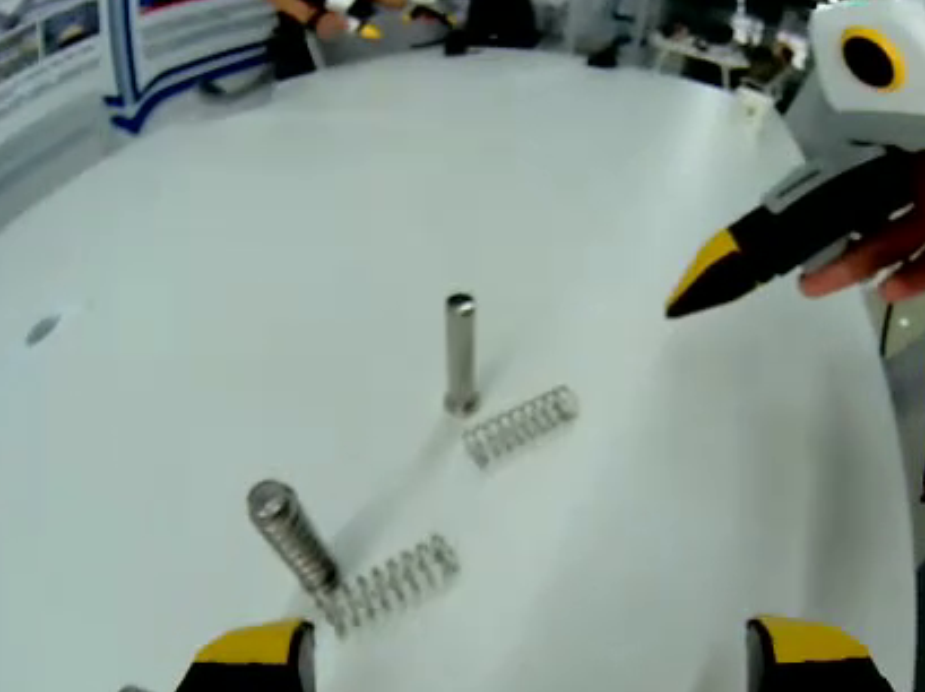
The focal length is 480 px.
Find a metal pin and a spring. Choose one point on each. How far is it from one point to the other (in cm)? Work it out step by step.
Metal pin: pixel (462, 396), depth ≈ 21.0 cm
Spring: pixel (503, 435), depth ≈ 20.4 cm
Gap in the image plane ≈ 2.5 cm
Depth gap = 21.0 − 20.4 = 0.6 cm
Total distance = √(gap in the image plane² + depth gap²) = √(2.5² + 0.6²) = 2.6 cm
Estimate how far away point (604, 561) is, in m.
0.172
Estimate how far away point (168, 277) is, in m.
0.281
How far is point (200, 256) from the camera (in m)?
0.300
